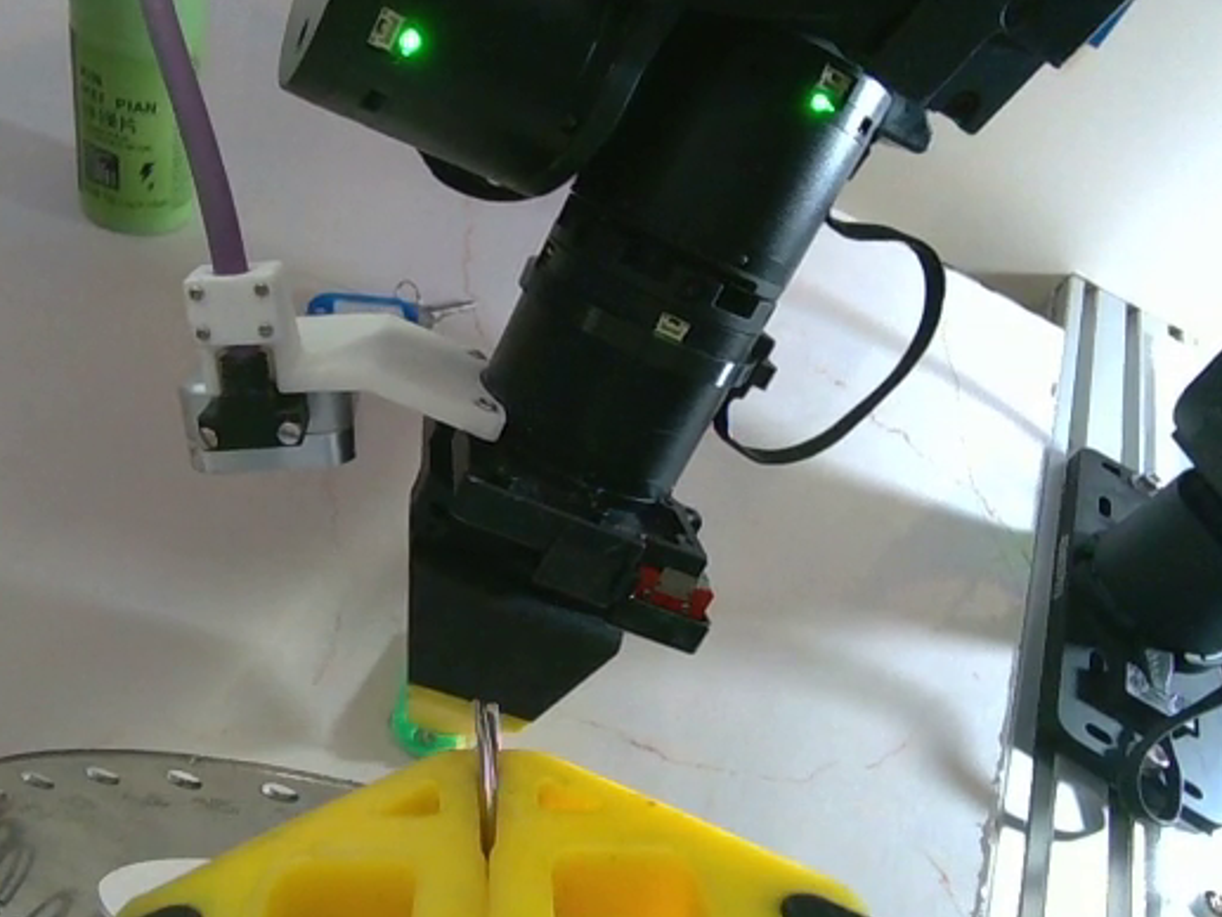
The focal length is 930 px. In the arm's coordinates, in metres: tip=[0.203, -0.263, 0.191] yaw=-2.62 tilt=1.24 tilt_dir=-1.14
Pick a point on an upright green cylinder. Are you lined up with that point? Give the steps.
Upright green cylinder: at (133, 64)
Going straight down, the gripper lands: below the image
Gap right in the image: about -0.114 m
Gap up in the image: about 0.311 m
Image right, in the arm's axes = (cos(yaw), sin(yaw)) = (cos(-2.62), sin(-2.62)) = (-0.867, -0.498)
Image up, in the arm's axes = (-sin(yaw), cos(yaw)) = (0.498, -0.867)
Move = gap right * image right + gap up * image up = -0.114 * (-0.867, -0.498) + 0.311 * (0.498, -0.867) = (0.254, -0.213) m
New position = tip + move = (0.203, -0.263) + (0.254, -0.213) = (0.457, -0.476) m
Length of the move = sqrt(0.254^2 + (-0.213)^2) = 0.331 m
Lined up (within 0.02 m)? 0.331 >= 0.02, so no
